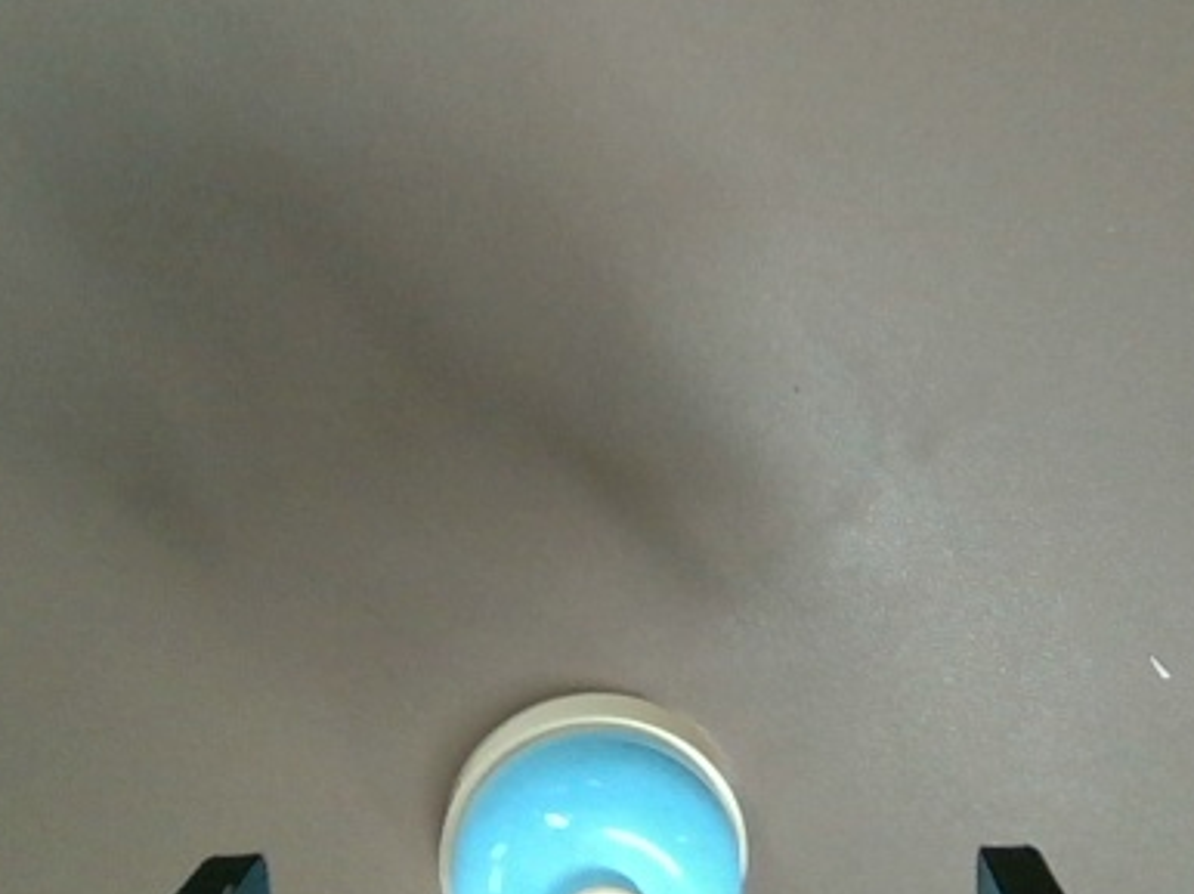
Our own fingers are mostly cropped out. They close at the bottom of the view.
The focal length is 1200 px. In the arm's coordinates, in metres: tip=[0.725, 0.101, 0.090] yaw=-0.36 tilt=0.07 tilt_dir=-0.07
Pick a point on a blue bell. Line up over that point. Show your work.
Blue bell: at (595, 858)
Spot straight below the gripper: (619, 673)
Error right in the picture ≈ -0.006 m
Error up in the picture ≈ -0.024 m
Picture right, in the arm's axes = (cos(yaw), sin(yaw)) = (cos(-0.36), sin(-0.36)) = (0.936, -0.352)
Picture up, in the arm's axes = (-sin(yaw), cos(yaw)) = (0.352, 0.936)
Move = error right × picture right + error up × picture up = -0.006 × (0.936, -0.352) + (-0.024) × (0.352, 0.936) = (-0.014, -0.020) m
New position = tip + move = (0.725, 0.101) + (-0.014, -0.020) = (0.711, 0.081) m
Distance to move = √((-0.014)² + (-0.020)²) = 0.024 m
Lined up already (within 0.02 m)? 0.024 ≥ 0.02, so no
